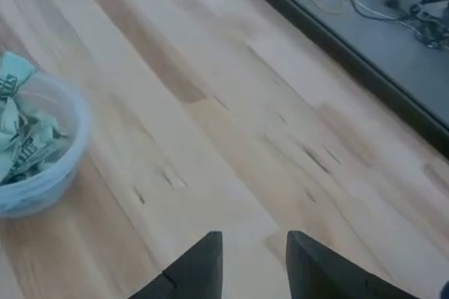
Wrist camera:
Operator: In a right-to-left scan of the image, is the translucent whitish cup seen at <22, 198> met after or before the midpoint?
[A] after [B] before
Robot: A
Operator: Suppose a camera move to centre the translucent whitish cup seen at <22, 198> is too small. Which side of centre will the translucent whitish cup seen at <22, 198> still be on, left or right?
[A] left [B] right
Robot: A
